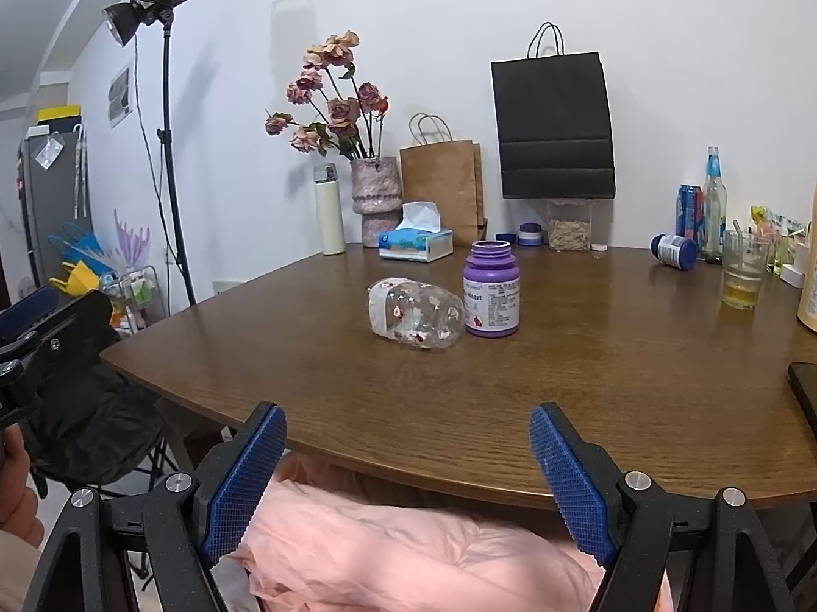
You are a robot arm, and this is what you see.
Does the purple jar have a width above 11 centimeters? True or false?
False.
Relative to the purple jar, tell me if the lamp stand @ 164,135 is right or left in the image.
Left.
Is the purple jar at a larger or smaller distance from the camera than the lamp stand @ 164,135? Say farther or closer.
Closer.
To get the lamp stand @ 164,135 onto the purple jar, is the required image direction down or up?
Down.
